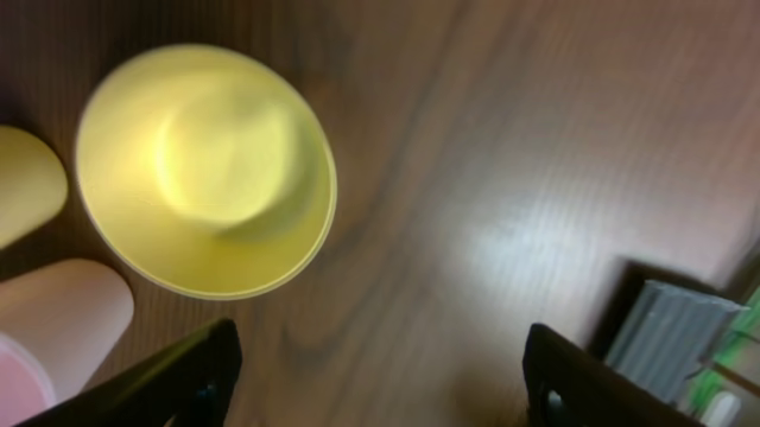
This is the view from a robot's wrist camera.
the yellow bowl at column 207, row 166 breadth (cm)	12.2
